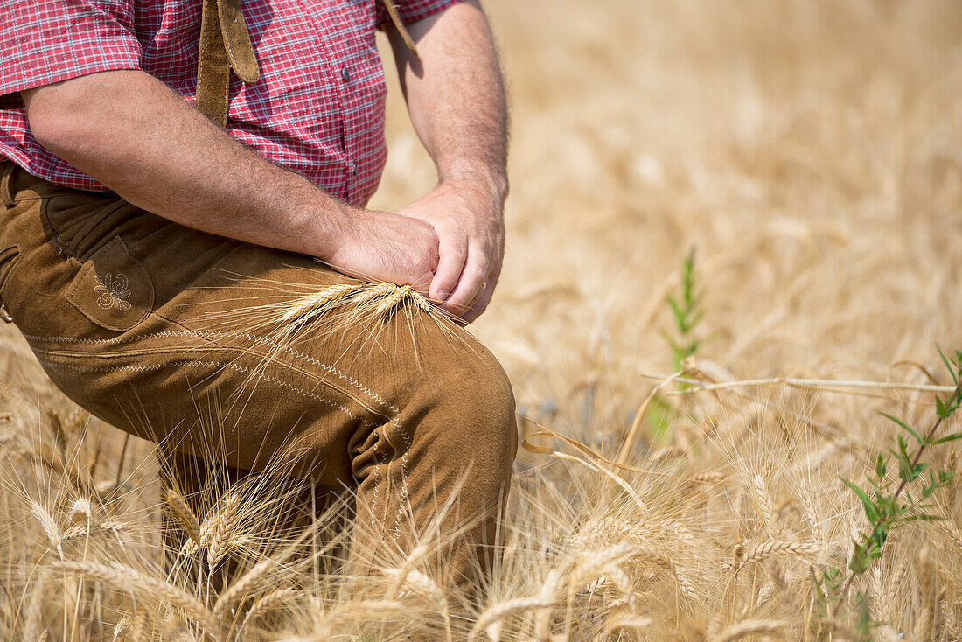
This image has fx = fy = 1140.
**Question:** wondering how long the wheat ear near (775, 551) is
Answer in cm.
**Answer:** 7

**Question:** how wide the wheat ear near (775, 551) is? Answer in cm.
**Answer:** 1

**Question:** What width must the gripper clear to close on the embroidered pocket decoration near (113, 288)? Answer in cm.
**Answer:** 7

